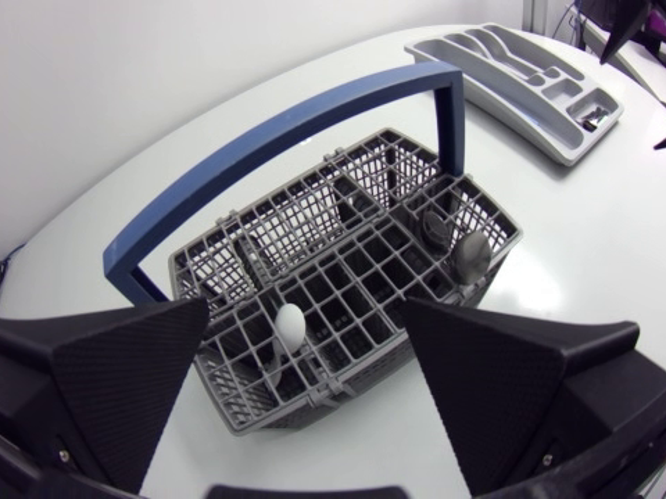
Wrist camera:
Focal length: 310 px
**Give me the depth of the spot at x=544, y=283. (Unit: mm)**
about 272mm

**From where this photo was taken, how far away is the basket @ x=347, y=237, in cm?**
about 20.0cm

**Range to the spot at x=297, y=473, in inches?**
about 8.8in

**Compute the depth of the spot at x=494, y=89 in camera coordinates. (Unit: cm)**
about 44.1cm

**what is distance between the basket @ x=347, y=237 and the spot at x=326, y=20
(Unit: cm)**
about 62.9cm

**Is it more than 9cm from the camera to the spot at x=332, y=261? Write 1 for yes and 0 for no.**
1

